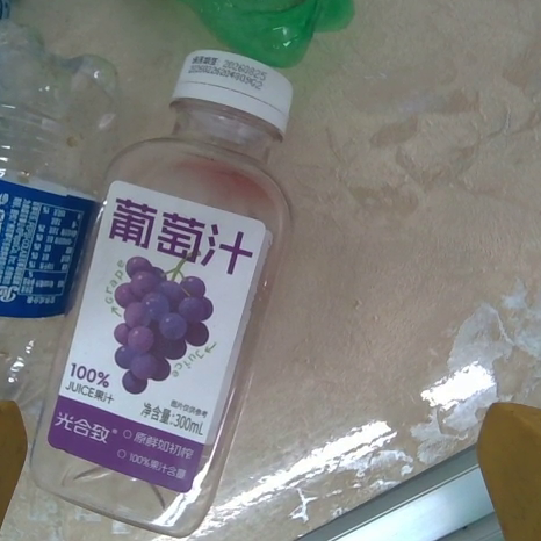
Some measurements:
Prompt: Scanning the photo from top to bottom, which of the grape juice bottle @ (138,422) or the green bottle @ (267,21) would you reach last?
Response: the grape juice bottle

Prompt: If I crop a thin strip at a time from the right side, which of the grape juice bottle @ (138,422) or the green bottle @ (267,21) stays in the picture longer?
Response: the grape juice bottle

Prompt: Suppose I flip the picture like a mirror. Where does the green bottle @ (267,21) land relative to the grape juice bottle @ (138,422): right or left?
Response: left

